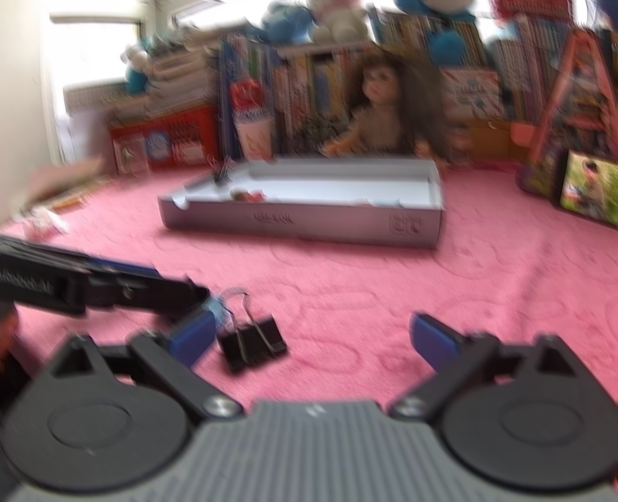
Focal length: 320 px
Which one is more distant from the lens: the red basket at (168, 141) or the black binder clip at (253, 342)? My answer is the red basket.
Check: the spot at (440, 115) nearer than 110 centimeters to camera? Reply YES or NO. YES
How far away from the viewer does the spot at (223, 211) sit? That's 31.5 centimeters.
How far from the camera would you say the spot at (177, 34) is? 71.0 centimeters, roughly.
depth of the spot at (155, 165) About 77.8 centimeters.
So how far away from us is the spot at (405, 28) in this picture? About 53.9 centimeters.
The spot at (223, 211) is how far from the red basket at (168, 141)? Roughly 55.3 centimeters in a straight line.
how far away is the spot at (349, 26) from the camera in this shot Roughly 55.6 centimeters.
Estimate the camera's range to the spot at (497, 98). It's roughly 48.9 centimeters from the lens.
